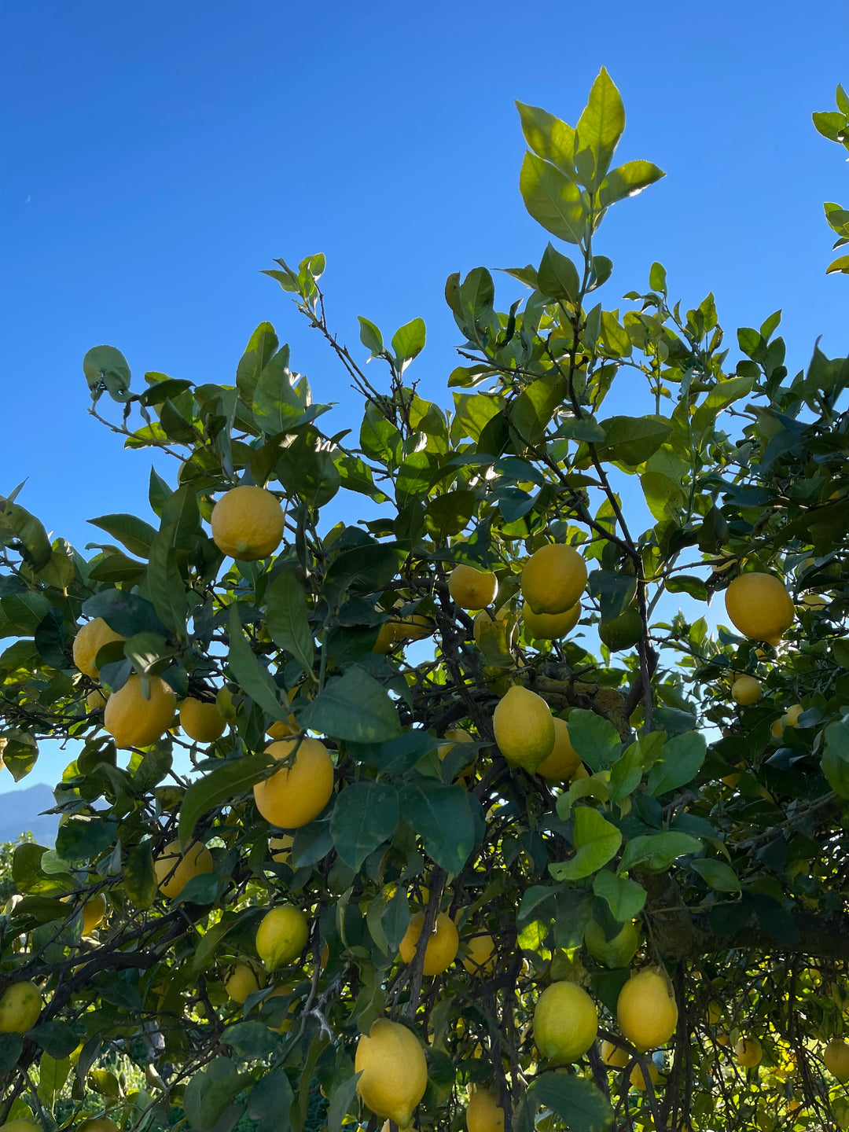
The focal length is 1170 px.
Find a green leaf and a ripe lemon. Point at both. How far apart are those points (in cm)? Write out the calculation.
Green leaf: at (290, 618), depth ≈ 98.7 cm
Ripe lemon: at (295, 784), depth ≈ 98.8 cm
Gap in the image plane ≈ 14.0 cm
Depth gap = 98.8 - 98.7 = 0.1 cm
Total distance = sqrt(gap in the image plane^2 + depth gap^2) = sqrt(14.0^2 + 0.1^2) = 14.0 cm
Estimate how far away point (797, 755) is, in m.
1.372
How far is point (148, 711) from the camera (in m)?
1.068
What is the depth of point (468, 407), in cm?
135.3
